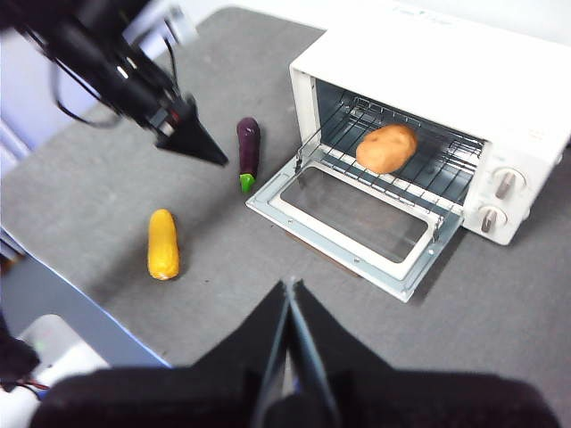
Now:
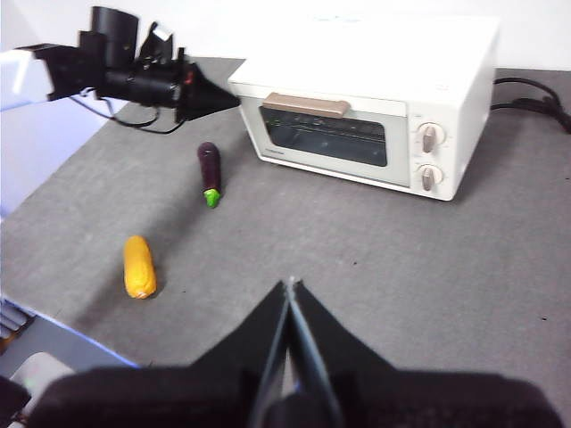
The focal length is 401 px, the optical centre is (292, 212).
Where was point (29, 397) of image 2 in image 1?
[39, 361]
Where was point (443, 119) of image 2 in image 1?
[529, 169]
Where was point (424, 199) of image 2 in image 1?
[475, 235]
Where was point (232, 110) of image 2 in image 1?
[279, 82]
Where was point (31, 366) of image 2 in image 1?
[43, 328]
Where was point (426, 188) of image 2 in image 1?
[484, 230]
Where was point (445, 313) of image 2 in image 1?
[478, 367]
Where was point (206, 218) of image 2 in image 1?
[238, 204]
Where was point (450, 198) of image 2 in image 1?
[506, 243]
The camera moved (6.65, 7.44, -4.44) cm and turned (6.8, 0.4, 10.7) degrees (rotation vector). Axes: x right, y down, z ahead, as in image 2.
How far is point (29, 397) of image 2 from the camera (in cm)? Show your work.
In image 1: (39, 361)
Lens distortion: small
Without the rotation = (39, 361) rotated by (-6.8, -0.4, -10.7) degrees = (58, 467)
Shift in y = 467 − 397 = 70 px
Pixels from centre = 467 − 212 = 255 px
Depth = (focal length × move down − pixels from centre × move ahead) ÷ shift = (401 × 7.44 − 255 × (-4.44)) ÷ 70 = (2983.44 − (-1132.2)) ÷ 70 = 4115.64 ÷ 70 = 58.8 cm
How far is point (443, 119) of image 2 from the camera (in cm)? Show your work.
In image 1: (529, 169)
Lens distortion: small
Without the rotation = (529, 169) rotated by (-6.8, -0.4, -10.7) degrees = (515, 174)
Shift in x = 515 − 443 = 72 px
Pixels from centre = 515 − 292 = 223 px
Depth = (focal length × move right − pixels from centre × move ahead) ÷ shift = (401 × 6.65 − 223 × (-4.44)) ÷ 72 = (2666.65 − (-990.12)) ÷ 72 = 3656.77 ÷ 72 = 50.8 cm
